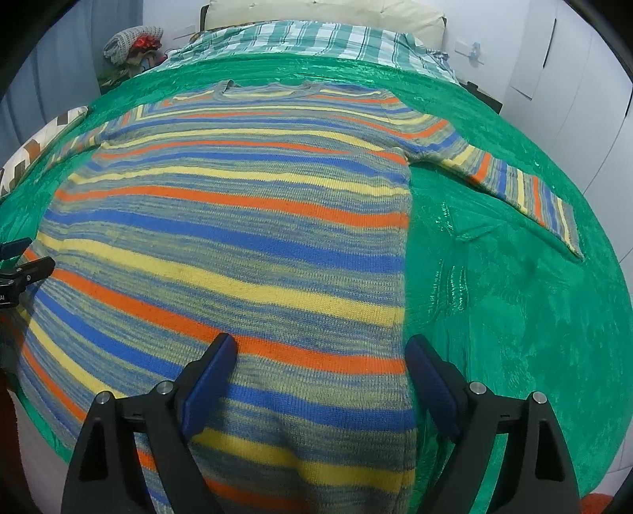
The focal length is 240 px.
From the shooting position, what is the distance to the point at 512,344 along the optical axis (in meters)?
0.103

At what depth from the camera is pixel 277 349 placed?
95mm

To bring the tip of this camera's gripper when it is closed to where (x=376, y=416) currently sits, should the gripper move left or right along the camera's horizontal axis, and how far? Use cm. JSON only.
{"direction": "right", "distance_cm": 2.1}

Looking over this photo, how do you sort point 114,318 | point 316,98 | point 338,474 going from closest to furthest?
point 338,474, point 114,318, point 316,98

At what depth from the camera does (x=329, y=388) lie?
8.8 cm

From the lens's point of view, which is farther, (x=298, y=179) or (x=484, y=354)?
(x=298, y=179)

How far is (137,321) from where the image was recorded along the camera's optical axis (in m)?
0.093

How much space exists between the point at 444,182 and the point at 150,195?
0.236m

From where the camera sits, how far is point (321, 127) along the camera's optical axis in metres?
0.206

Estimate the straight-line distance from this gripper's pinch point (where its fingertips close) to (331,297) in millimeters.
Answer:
32

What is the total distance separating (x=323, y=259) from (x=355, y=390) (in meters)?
0.063

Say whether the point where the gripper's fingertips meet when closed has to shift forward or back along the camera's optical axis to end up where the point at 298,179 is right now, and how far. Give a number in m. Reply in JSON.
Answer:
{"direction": "forward", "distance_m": 0.024}

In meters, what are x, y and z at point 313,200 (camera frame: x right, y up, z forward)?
(-0.004, 0.042, 0.142)

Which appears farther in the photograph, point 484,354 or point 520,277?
point 520,277

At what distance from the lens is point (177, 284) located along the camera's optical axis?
0.346 ft

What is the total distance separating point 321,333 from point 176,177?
6.06 inches

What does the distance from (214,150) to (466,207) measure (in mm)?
211

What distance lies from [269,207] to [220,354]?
0.284 ft

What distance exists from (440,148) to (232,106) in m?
0.253

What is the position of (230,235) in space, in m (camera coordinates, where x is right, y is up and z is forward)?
(-0.048, 0.019, 0.123)

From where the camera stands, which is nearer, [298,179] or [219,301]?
[219,301]

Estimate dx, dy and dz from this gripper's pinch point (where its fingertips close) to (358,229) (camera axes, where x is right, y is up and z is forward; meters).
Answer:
(0.020, 0.059, 0.003)

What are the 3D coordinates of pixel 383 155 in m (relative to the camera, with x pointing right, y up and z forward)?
(0.053, 0.097, 0.185)

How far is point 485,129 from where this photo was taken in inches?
11.87

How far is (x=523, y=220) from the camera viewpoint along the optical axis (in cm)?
17.0

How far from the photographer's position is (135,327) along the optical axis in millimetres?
91

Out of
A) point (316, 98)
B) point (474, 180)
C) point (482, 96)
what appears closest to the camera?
point (474, 180)
